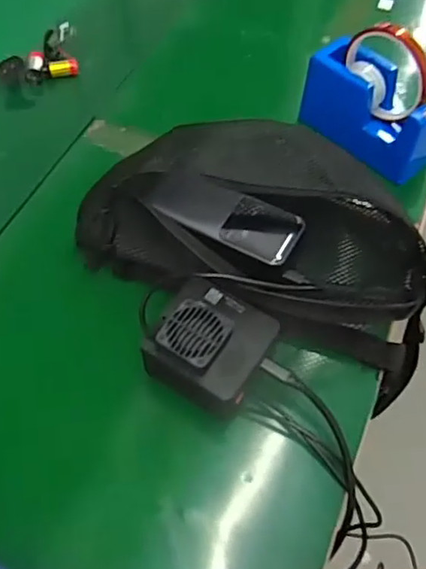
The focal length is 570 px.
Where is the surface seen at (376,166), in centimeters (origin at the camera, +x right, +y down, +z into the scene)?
(15.8, -11.3, 54.3)

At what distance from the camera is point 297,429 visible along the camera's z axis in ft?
1.33

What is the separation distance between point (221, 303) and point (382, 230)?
176mm

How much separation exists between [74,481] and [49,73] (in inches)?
19.27

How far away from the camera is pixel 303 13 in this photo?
113.6 cm

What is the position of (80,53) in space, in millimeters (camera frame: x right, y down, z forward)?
(-150, -262, 637)

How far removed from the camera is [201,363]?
0.38 metres

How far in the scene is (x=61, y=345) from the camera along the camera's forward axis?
73.9 cm

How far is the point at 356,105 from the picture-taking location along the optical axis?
20.65 inches

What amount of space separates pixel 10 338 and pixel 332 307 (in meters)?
0.46

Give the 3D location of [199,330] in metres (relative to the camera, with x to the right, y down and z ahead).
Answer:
(-0.009, 0.031, 0.390)

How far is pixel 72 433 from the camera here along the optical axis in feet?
2.40

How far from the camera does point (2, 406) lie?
2.293 ft

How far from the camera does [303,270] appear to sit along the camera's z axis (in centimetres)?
49.7

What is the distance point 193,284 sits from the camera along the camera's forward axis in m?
0.43
